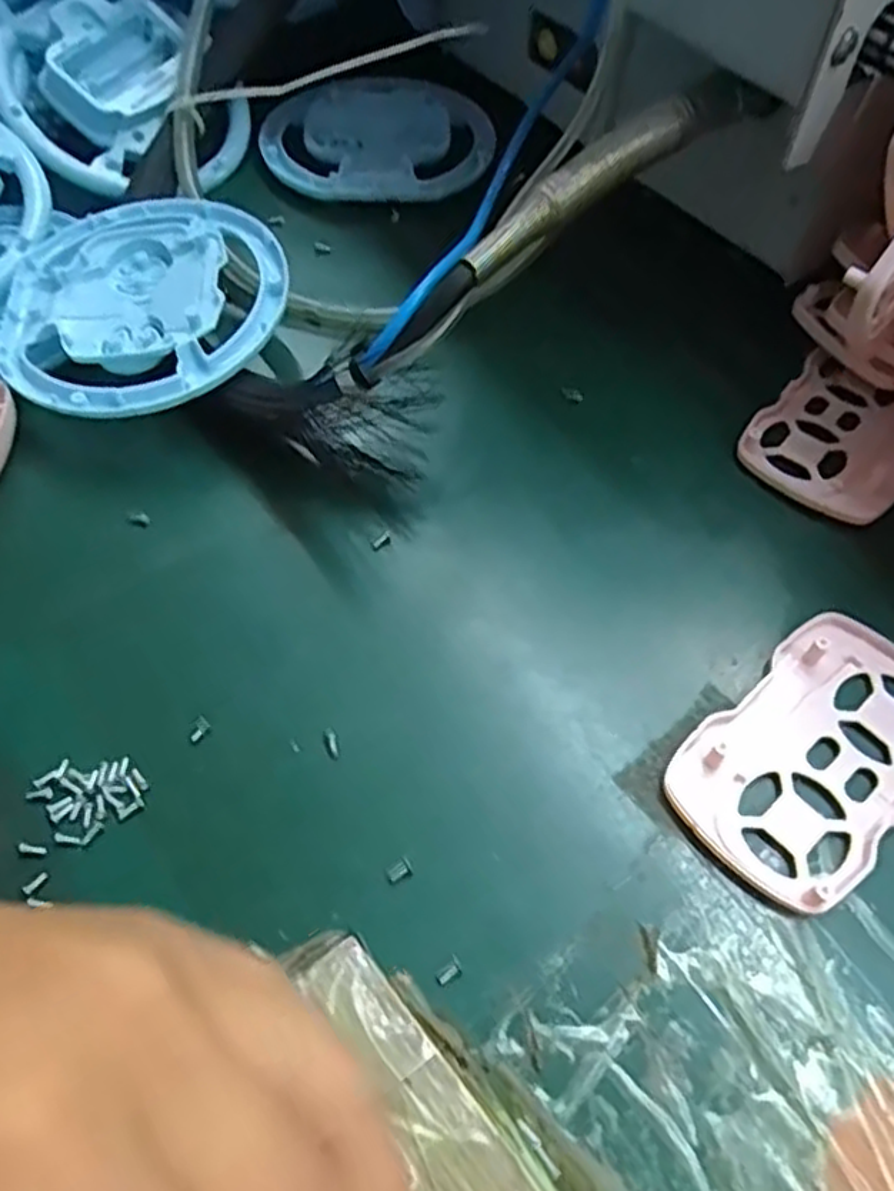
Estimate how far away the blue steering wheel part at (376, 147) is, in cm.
38.7
